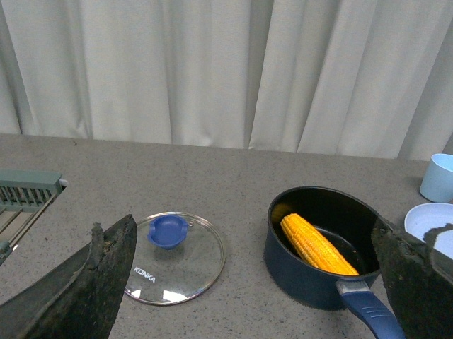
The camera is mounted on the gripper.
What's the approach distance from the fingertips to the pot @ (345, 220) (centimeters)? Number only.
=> 27.3
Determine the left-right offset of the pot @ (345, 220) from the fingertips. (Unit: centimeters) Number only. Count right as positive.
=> 18.0
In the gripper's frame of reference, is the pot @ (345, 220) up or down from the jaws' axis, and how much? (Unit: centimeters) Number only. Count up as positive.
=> -22.3
